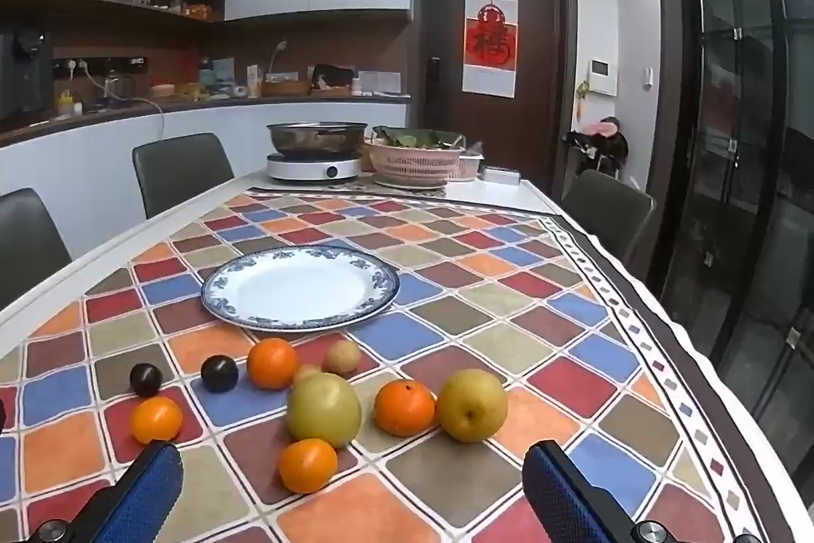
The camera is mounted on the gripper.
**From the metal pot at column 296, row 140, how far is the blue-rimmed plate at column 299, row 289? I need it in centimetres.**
Estimated: 63.6 cm.

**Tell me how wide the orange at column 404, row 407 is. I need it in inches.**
roughly 1.6 in

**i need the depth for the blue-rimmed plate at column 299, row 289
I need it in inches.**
Estimated at 17.9 in.

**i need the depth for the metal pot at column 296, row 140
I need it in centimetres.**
I'd estimate 94.0 cm.

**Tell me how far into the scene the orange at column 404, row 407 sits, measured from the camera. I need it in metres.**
The camera is 0.257 m from the orange at column 404, row 407.

